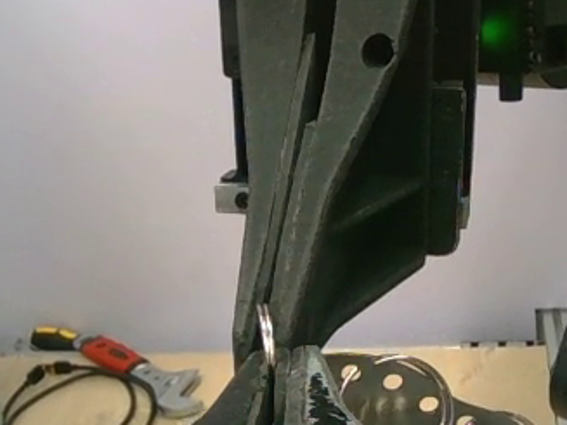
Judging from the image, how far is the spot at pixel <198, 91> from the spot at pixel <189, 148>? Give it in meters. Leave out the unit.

0.07

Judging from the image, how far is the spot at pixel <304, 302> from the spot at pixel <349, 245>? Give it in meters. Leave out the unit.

0.03

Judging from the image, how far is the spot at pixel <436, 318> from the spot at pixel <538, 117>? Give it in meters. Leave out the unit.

0.25

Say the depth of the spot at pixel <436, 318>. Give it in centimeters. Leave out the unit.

84

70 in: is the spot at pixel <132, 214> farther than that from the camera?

no

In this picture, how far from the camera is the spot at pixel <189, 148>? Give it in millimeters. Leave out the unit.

837

